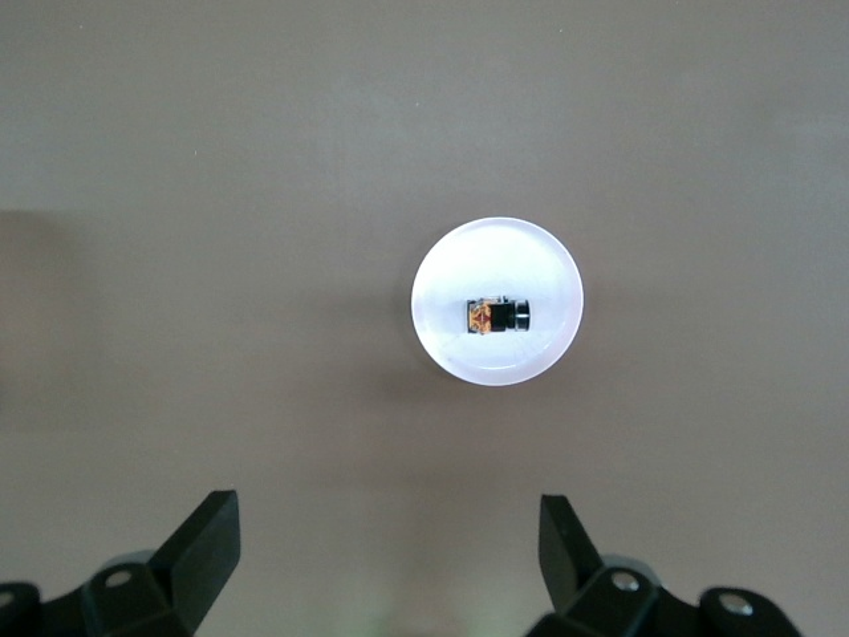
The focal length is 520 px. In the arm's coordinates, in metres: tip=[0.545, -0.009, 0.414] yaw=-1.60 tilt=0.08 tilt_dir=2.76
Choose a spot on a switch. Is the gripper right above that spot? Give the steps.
Switch: pixel (498, 317)
Spot straight below the gripper: (424, 304)
Offset right in the picture ≈ 0.079 m
Offset up in the picture ≈ -0.011 m
Picture right, in the arm's axes = (cos(yaw), sin(yaw)) = (cos(-1.60), sin(-1.60)) = (-0.029, -1.000)
Picture up, in the arm's axes = (-sin(yaw), cos(yaw)) = (1.000, -0.029)
Move = offset right · picture right + offset up · picture up = 0.079 · (-0.029, -1.000) + (-0.011) · (1.000, -0.029) = (-0.013, -0.079) m
Target = tip + move = (0.545, -0.009) + (-0.013, -0.079) = (0.532, -0.088) m
Length of the move = √((-0.013)² + (-0.079)²) = 0.080 m
Lined up (within 0.02 m)? 0.080 ≥ 0.02, so no
